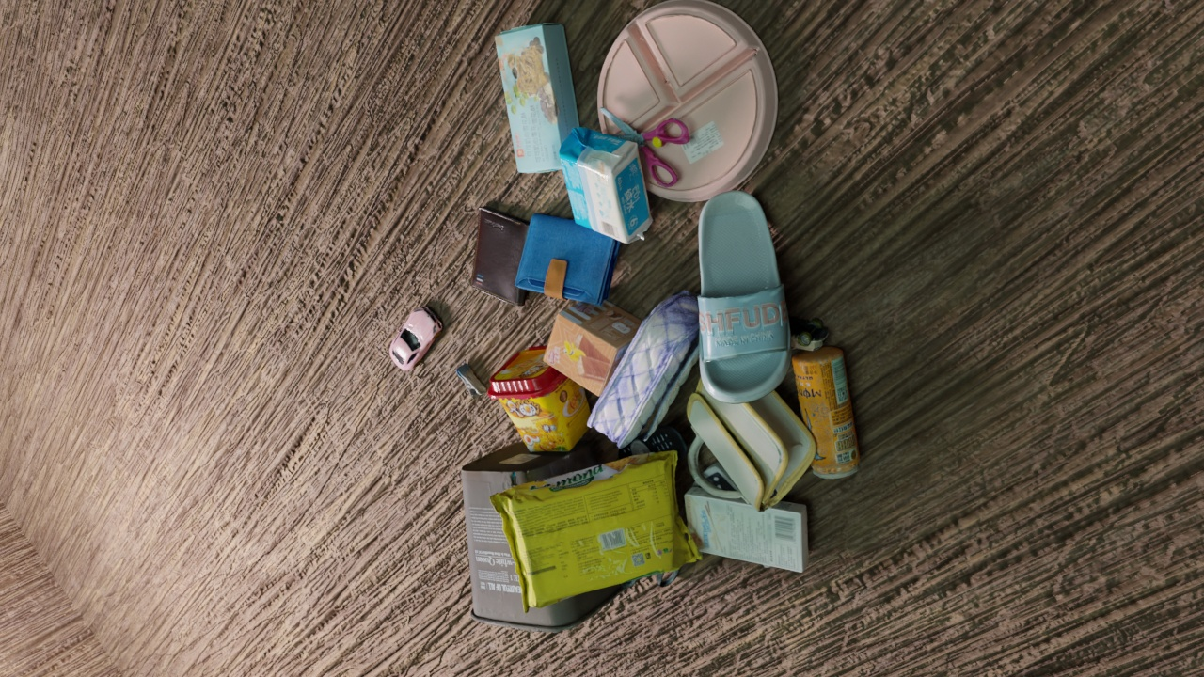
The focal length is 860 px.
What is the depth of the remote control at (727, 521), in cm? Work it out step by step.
Opposite edges: (694, 486), (765, 565)
Real span parallel to the image plane ~ 14.0 cm
Span in pixels = sqrt((765 - 694)**2 + (565 - 486)**2) = 106 px
Distance from the camera = focal length * real span / span in pixels = 860 * 14.0 / 106 = 113.6 cm
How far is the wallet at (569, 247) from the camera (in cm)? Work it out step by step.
Opposite edges: (522, 249), (614, 269)
Real span parallel to the image plane ~ 12.2 cm
Span in pixels = sqrt((614 - 522)**2 + (269 - 249)**2) = 94 px
Distance from the camera = focal length * real span / span in pixels = 860 * 12.2 / 94 = 111.6 cm
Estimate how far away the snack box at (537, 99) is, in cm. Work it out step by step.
Opposite edges: (527, 26), (552, 171)
Real span parallel to the image plane ~ 18.5 cm
Span in pixels = sqrt((552 - 527)**2 + (171 - 26)**2) = 147 px
Distance from the camera = focal length * real span / span in pixels = 860 * 18.5 / 147 = 108.2 cm
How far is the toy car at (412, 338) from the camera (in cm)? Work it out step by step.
Opposite edges: (433, 311), (396, 365)
Real span parallel to the image plane ~ 10.3 cm
Span in pixels = sqrt((433 - 396)**2 + (365 - 311)**2) = 65 px
Distance from the camera = focal length * real span / span in pixels = 860 * 10.3 / 65 = 136.3 cm
